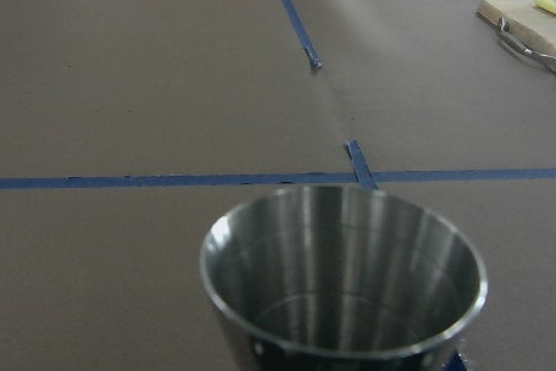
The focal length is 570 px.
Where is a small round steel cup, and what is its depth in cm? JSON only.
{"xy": [345, 303], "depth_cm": 20.0}
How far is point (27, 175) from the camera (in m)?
0.315
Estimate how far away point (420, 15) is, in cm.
61.8
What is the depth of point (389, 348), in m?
0.193
